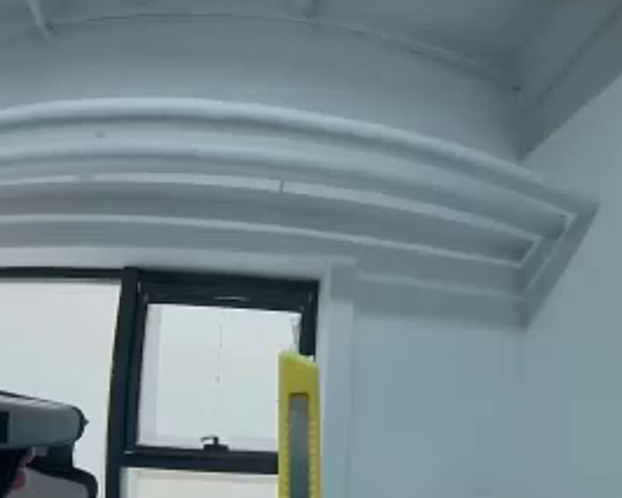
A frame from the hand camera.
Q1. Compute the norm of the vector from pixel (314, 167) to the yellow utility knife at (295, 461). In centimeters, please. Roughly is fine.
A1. approximately 130 centimeters

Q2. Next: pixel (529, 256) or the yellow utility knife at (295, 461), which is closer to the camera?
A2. the yellow utility knife at (295, 461)

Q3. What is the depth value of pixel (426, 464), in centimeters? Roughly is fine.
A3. approximately 127 centimeters

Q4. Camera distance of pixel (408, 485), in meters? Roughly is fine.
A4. approximately 1.22 meters

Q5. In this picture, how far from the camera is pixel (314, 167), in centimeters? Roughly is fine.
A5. approximately 134 centimeters

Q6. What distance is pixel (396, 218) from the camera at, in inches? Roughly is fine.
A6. approximately 65 inches

